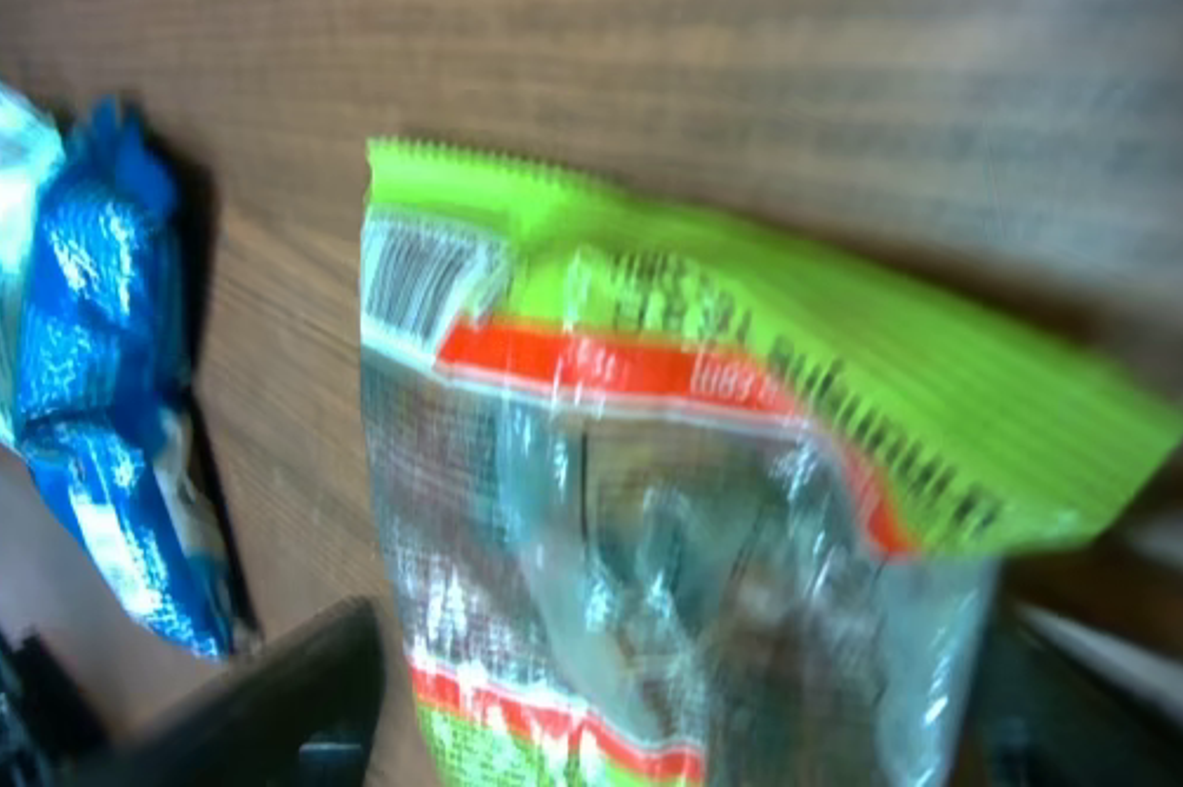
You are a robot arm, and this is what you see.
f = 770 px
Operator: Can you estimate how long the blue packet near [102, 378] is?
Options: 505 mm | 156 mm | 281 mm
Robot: 156 mm
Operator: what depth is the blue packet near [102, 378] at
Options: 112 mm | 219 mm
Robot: 219 mm
